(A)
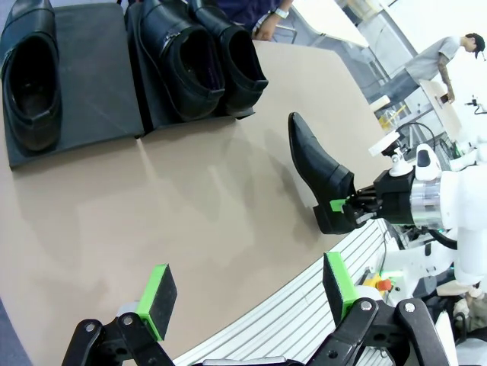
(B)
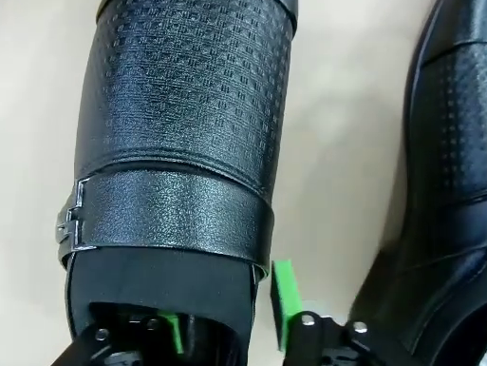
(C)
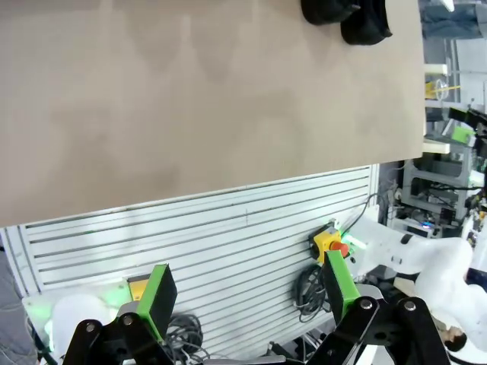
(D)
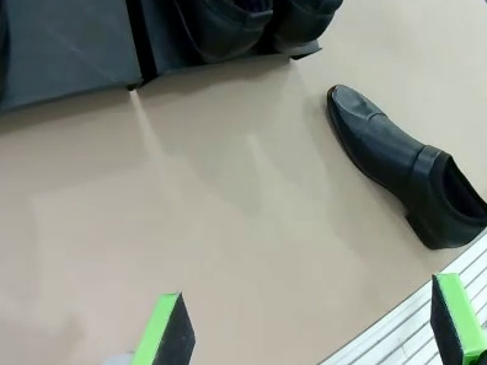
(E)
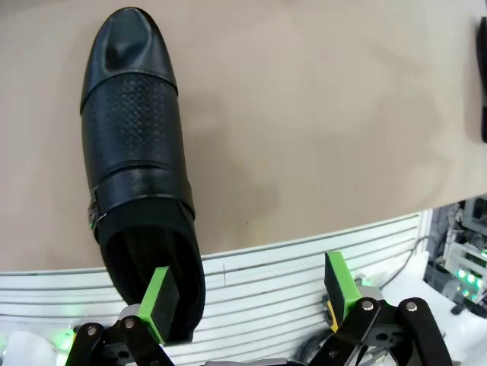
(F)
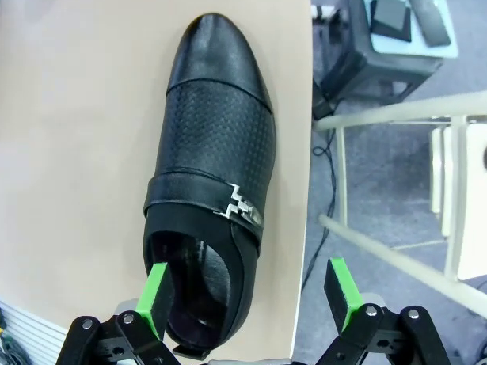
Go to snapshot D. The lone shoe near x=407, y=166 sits 51.6 cm from the camera.
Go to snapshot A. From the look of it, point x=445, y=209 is 32.3 cm from the camera.
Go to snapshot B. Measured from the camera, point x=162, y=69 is 9.6 cm away.
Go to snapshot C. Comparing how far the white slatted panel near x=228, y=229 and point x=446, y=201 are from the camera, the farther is point x=446, y=201.
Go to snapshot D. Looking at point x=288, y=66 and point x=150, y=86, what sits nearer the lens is point x=150, y=86.
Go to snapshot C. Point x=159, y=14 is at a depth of 31.8 cm.
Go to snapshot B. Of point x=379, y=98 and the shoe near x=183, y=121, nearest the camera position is the shoe near x=183, y=121.
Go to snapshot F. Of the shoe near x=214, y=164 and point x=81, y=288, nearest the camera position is the shoe near x=214, y=164.
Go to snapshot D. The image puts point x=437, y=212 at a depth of 51.5 cm.
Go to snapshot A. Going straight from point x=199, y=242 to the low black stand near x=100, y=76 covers 31.0 cm.
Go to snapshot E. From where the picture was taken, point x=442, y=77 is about 33.4 cm away.
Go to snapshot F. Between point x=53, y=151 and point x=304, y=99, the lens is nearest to point x=304, y=99.
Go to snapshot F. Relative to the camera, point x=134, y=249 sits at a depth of 28.9 cm.
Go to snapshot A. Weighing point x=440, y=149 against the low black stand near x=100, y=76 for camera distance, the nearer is the low black stand near x=100, y=76.
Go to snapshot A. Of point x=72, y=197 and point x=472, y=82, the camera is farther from point x=472, y=82.
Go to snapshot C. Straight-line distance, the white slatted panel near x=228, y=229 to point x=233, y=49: 38.4 cm.
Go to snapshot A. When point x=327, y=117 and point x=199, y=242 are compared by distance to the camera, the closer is point x=199, y=242.
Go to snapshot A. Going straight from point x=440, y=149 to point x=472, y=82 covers 166.3 cm.
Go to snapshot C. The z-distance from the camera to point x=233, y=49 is 38.6 cm.
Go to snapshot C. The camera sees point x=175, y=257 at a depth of 56.6 cm.
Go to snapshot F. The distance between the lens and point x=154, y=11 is 24.5 cm.
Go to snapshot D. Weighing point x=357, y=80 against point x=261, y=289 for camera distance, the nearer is point x=261, y=289.
